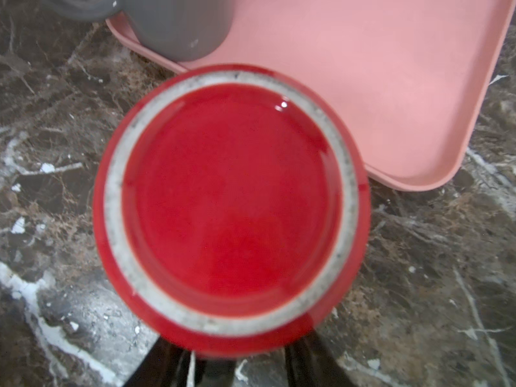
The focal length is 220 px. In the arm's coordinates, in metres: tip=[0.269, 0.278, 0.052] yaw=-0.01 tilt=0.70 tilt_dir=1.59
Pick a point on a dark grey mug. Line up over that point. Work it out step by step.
Dark grey mug: at (181, 28)
Spot straight below the gripper: (237, 294)
Offset right in the picture: about -0.035 m
Offset up in the picture: about 0.153 m
Picture right, in the arm's axes = (cos(yaw), sin(yaw)) = (cos(-0.01), sin(-0.01)) = (1.000, -0.010)
Picture up, in the arm's axes = (-sin(yaw), cos(yaw)) = (0.010, 1.000)
Move = offset right * picture right + offset up * picture up = -0.035 * (1.000, -0.010) + 0.153 * (0.010, 1.000) = (-0.033, 0.153) m
Target = tip + move = (0.269, 0.278) + (-0.033, 0.153) = (0.236, 0.431) m
Distance to move = sqrt((-0.033)^2 + 0.153^2) = 0.157 m
Already lined up (within 0.02 m)? 0.157 >= 0.02, so no
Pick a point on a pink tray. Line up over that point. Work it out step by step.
Pink tray: at (398, 62)
Spot straight below the gripper: (237, 294)
Offset right in the picture: about 0.120 m
Offset up in the picture: about 0.152 m
Picture right, in the arm's axes = (cos(yaw), sin(yaw)) = (cos(-0.01), sin(-0.01)) = (1.000, -0.010)
Picture up, in the arm's axes = (-sin(yaw), cos(yaw)) = (0.010, 1.000)
Move = offset right * picture right + offset up * picture up = 0.120 * (1.000, -0.010) + 0.152 * (0.010, 1.000) = (0.122, 0.151) m
Target = tip + move = (0.269, 0.278) + (0.122, 0.151) = (0.391, 0.429) m
Distance to move = sqrt(0.122^2 + 0.151^2) = 0.194 m
Already lined up (within 0.02 m)? 0.194 >= 0.02, so no
